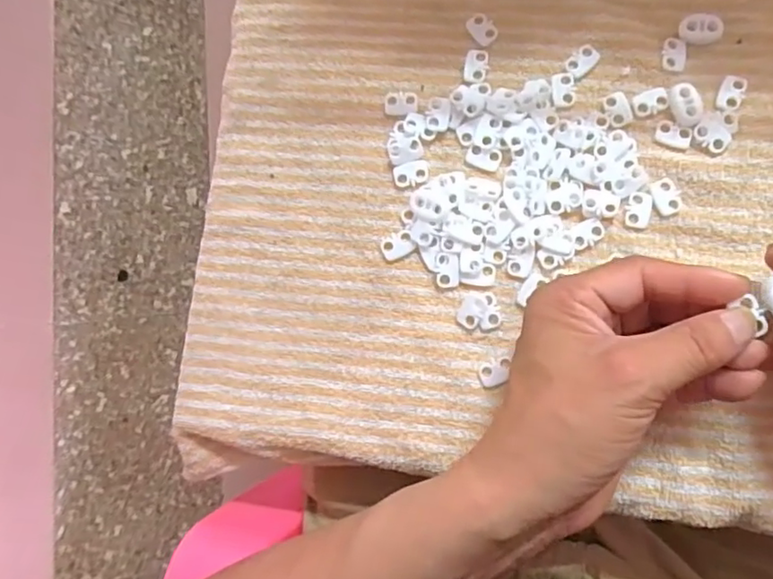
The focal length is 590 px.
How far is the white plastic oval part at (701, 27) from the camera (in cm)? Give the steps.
Edges: (678, 29), (724, 29)
True span ≈ 2.4 cm
Apparent span = 724 − 678 = 46 px
Distance from the camera = focal length × true span / apparent span = 590 × 2.4 / 46 = 30.8 cm
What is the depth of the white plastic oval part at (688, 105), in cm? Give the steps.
Edges: (686, 82), (686, 127)
True span ≈ 2.3 cm
Apparent span = 127 − 82 = 45 px
Distance from the camera = focal length × true span / apparent span = 590 × 2.3 / 45 = 30.2 cm
